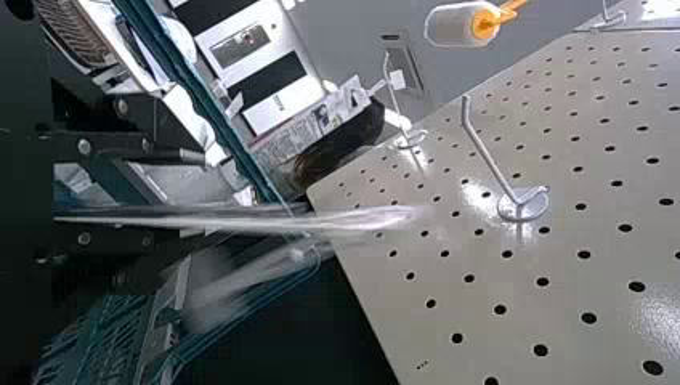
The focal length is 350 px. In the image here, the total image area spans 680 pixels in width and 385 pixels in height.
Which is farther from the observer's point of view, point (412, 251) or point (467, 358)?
point (412, 251)

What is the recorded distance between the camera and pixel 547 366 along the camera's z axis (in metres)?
0.162

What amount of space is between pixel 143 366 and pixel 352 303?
13.8 centimetres

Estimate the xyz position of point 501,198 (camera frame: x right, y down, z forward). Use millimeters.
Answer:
(118, 5, 262)

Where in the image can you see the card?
(345,220)

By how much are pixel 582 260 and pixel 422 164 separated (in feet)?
0.586

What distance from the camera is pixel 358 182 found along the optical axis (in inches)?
15.07

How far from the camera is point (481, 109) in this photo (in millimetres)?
385

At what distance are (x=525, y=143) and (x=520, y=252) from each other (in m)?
0.127

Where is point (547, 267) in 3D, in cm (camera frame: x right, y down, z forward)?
(11.7, 4.4, 20.1)

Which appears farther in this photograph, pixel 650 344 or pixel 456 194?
pixel 456 194

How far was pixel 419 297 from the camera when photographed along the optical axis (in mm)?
226

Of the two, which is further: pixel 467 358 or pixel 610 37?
pixel 610 37

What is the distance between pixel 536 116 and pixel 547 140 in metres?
0.046

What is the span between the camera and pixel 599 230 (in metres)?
0.204

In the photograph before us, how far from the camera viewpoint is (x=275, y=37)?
3.088 m

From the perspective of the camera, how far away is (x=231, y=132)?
18.7cm

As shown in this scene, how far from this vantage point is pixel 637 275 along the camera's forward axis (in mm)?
175
